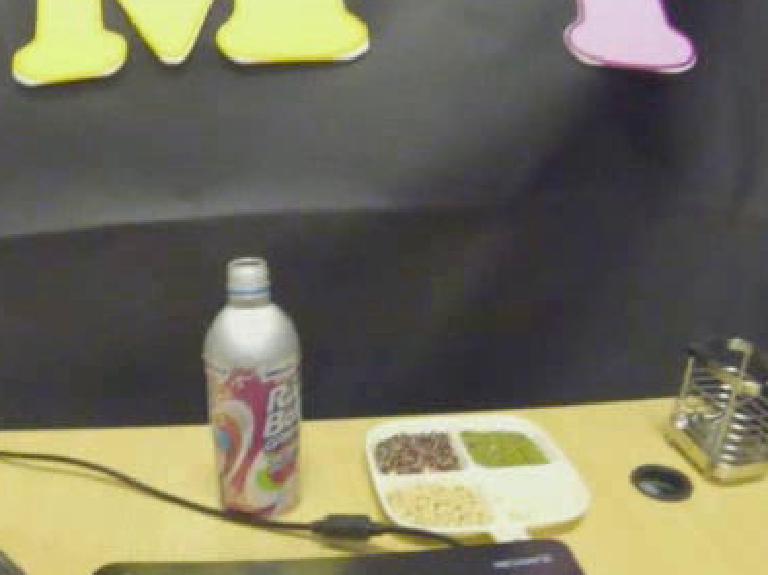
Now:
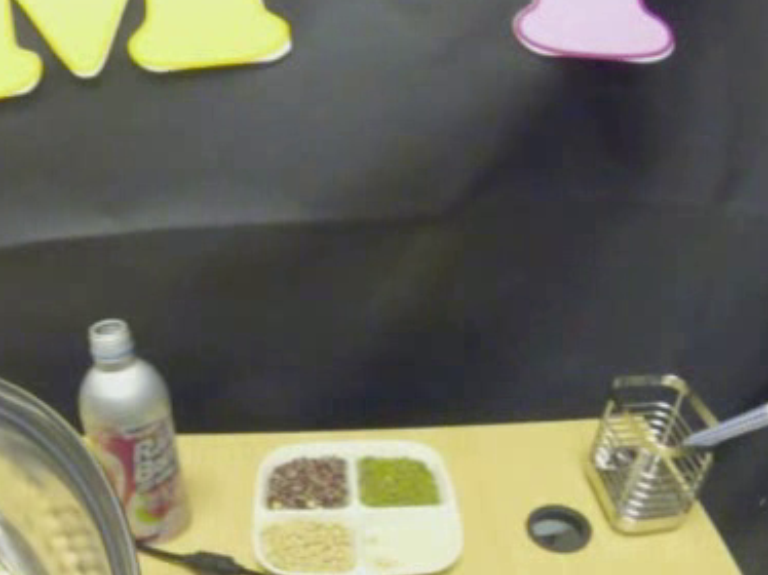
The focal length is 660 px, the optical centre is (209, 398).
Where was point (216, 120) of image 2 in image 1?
[297, 111]
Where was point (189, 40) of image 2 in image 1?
[274, 34]
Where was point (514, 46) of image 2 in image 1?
[564, 55]
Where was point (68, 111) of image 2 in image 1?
[149, 96]
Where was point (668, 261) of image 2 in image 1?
[697, 256]
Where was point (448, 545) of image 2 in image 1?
[574, 496]
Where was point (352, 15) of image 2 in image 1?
[422, 22]
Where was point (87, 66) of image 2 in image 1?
[173, 52]
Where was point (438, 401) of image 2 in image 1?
[502, 389]
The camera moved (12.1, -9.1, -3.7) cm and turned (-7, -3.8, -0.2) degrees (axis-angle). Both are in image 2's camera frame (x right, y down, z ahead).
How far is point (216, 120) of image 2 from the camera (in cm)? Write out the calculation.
Same point in image 1: (297, 111)
Lens distortion: too large to triangulate
Estimated depth ≈ 58.5 cm
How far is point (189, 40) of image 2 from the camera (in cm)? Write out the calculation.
Same point in image 1: (274, 34)
Lens distortion: too large to triangulate
Estimated depth ≈ 54.7 cm
